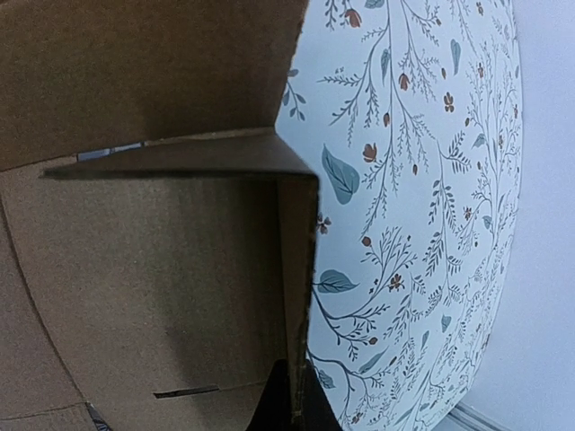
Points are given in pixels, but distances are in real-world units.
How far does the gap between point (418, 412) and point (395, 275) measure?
26.1 centimetres

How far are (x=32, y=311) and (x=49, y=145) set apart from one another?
63mm

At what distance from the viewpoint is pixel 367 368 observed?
0.707ft

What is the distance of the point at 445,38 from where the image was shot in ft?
0.625

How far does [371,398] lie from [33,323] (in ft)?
0.850

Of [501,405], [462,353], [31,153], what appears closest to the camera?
[31,153]

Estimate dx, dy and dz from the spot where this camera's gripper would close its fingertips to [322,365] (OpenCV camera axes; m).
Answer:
(0.020, 0.047, 0.091)

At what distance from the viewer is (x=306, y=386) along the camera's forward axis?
0.072 meters

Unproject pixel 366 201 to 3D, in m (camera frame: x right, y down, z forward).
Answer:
(0.044, -0.007, 0.173)

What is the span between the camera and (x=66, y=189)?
83mm

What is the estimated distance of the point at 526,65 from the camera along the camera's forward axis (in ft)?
0.968

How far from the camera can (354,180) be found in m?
0.164

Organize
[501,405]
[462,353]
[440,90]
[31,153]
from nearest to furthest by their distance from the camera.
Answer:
[31,153], [440,90], [462,353], [501,405]

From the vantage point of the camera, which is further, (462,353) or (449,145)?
(462,353)

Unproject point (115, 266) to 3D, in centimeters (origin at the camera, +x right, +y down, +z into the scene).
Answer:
(-6.1, 1.9, 9.6)

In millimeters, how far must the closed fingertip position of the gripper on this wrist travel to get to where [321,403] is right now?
28

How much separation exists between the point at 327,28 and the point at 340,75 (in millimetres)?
26

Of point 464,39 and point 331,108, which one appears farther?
point 464,39

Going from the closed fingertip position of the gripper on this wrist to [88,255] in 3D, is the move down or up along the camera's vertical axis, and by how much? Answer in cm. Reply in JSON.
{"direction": "up", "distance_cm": 3.8}

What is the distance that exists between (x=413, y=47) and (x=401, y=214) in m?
0.114

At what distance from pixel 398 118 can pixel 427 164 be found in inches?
1.82

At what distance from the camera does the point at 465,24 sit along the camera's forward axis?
20.7cm

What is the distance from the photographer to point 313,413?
0.205 feet

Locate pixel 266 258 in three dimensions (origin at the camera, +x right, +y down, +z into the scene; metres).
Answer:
(-0.009, 0.017, 0.117)

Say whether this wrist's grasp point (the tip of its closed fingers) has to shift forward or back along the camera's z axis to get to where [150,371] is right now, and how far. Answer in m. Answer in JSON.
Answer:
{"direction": "forward", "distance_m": 0.018}

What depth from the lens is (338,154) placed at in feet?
0.507

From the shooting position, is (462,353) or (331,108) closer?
(331,108)
